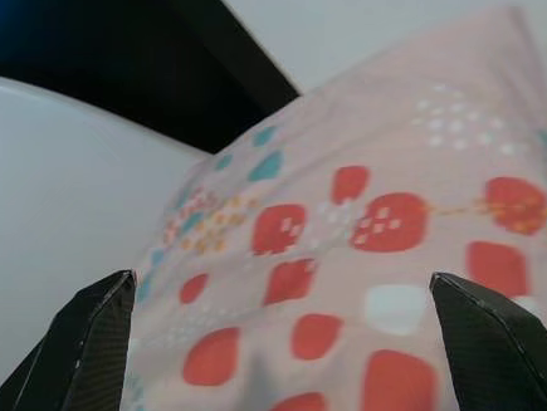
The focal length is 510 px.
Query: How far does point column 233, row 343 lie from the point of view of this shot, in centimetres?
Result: The range from the camera to point column 233, row 343 is 22.3cm.
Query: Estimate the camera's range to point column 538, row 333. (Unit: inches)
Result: Seen from the camera, point column 538, row 333 lies at a depth of 3.3in.
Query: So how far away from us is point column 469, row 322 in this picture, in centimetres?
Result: The estimated depth of point column 469, row 322 from the camera is 9.8cm.
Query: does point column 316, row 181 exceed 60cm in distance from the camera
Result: no
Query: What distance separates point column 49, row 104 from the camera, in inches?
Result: The range from the camera to point column 49, row 104 is 21.5in.
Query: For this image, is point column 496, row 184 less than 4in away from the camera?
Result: no
